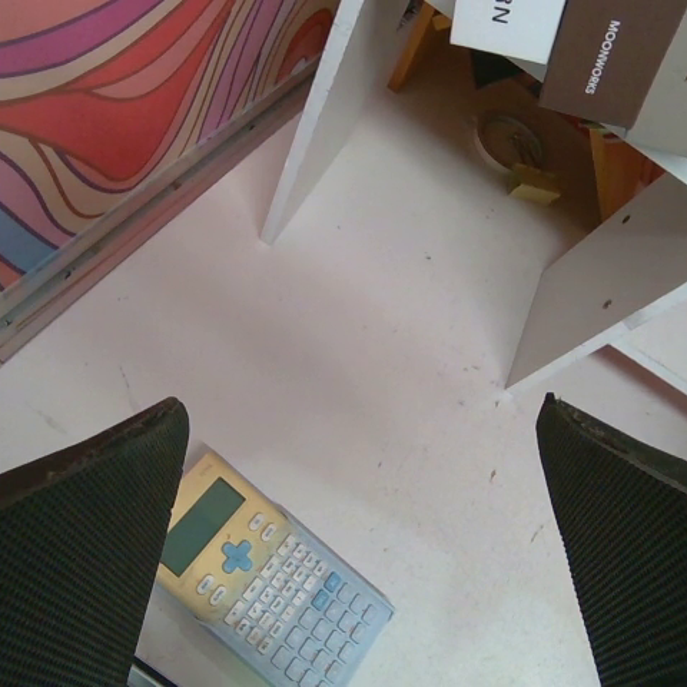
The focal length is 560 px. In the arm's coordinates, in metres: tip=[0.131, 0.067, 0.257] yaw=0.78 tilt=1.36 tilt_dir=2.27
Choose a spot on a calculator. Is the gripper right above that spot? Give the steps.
Calculator: pixel (268, 587)
Going straight down, the gripper lands at: (226, 531)
Gap right in the image ≈ 0.029 m
Gap up in the image ≈ -0.032 m
Image right, in the arm's axes = (cos(yaw), sin(yaw)) = (cos(0.78), sin(0.78)) = (0.711, 0.703)
Image up, in the arm's axes = (-sin(yaw), cos(yaw)) = (-0.703, 0.711)
Move = gap right · image right + gap up · image up = 0.029 · (0.711, 0.703) + (-0.032) · (-0.703, 0.711) = (0.043, -0.002) m
Goal = tip + move = (0.131, 0.067) + (0.043, -0.002) = (0.174, 0.065) m
Distance to move = √(0.043² + (-0.002)²) = 0.043 m
Lined up (within 0.02 m)? 0.043 ≥ 0.02, so no
